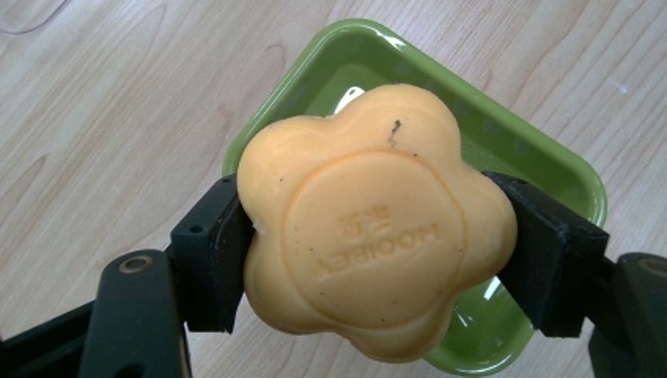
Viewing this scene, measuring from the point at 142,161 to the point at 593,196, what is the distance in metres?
0.195

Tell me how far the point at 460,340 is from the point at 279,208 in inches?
3.98

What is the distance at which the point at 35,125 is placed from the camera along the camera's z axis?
0.173 metres

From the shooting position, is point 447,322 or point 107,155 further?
point 107,155

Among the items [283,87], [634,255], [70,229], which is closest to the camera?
[634,255]

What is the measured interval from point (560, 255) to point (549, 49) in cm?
14.6

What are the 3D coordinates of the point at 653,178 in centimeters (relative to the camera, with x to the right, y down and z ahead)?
(14.9, -0.5, 15.8)

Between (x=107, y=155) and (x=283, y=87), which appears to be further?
(x=107, y=155)

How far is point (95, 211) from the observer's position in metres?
0.166

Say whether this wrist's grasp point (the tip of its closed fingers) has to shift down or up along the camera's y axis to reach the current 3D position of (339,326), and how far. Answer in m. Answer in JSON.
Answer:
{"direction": "down", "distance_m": 0.020}

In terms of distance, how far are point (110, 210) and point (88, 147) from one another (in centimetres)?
3.4

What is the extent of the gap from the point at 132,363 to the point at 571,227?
7.4 cm

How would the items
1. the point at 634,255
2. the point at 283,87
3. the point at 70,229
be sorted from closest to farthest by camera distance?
1. the point at 634,255
2. the point at 283,87
3. the point at 70,229

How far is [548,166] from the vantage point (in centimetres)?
12.9

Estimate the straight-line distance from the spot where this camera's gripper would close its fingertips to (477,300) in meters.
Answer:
0.066

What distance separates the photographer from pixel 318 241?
0.064 meters

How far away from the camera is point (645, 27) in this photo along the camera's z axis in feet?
0.542

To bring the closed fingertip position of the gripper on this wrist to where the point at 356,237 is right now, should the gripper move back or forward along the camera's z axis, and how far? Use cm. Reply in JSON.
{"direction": "back", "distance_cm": 5.0}

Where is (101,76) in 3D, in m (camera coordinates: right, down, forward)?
(-0.119, -0.058, 0.174)

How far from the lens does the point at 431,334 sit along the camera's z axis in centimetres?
6.9

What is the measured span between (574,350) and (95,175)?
0.784 ft

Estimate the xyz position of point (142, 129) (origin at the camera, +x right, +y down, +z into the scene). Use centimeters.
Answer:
(-9.6, -3.0, 17.0)

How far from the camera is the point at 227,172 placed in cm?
12.4

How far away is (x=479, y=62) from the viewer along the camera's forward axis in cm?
16.7

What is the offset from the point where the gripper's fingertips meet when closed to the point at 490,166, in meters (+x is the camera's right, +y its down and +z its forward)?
(0.056, -0.017, 0.030)

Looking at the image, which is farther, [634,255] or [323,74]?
[323,74]

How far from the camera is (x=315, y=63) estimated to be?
0.133m
